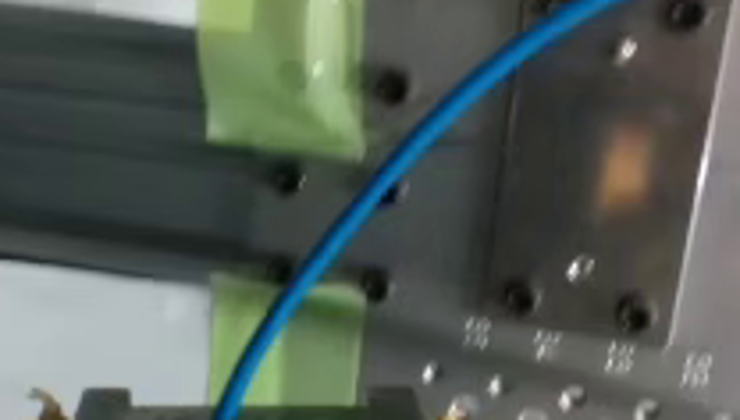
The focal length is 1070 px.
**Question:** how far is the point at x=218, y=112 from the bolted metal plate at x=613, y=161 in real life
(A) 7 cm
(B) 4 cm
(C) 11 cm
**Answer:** C

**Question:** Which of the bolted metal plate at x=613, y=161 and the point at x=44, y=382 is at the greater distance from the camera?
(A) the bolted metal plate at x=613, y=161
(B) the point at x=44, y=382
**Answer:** B

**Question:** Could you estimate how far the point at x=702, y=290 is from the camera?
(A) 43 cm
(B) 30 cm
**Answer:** B

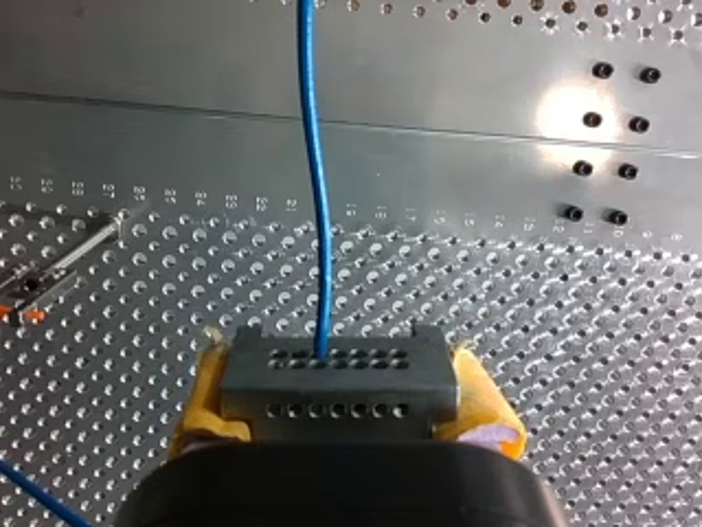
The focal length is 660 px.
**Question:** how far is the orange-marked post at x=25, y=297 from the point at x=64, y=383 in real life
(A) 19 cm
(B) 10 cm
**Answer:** A

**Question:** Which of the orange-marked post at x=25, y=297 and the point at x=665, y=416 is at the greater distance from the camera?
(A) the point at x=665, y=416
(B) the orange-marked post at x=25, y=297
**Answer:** A

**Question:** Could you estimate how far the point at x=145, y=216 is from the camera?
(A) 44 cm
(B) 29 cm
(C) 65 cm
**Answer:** A

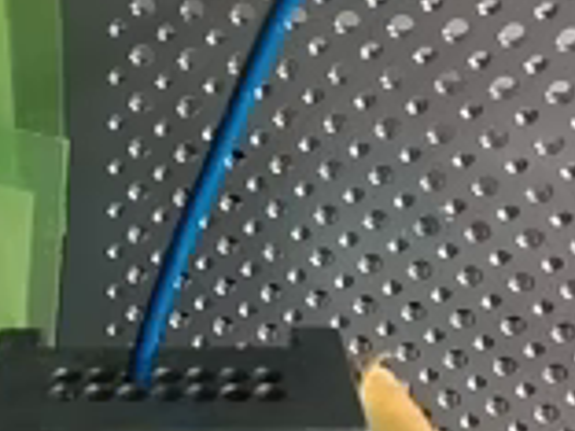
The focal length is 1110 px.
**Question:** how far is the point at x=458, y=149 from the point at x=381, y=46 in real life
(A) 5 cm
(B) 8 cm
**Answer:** A

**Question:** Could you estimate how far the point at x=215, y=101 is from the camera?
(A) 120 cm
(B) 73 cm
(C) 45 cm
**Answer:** C

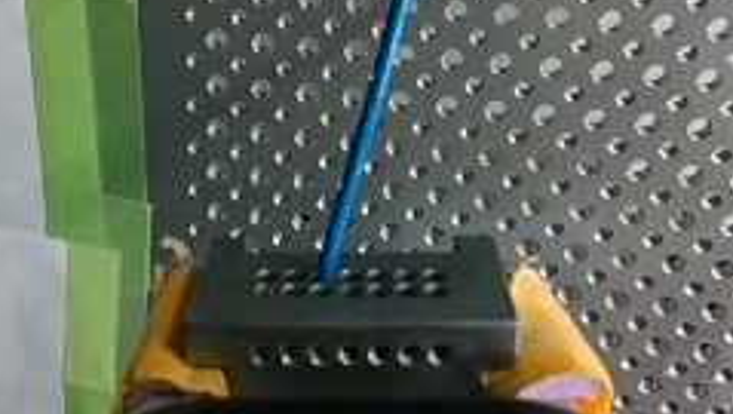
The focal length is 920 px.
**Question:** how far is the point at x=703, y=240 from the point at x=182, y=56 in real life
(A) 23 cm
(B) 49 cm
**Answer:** A

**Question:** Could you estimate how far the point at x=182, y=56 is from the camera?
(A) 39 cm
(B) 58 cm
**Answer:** A

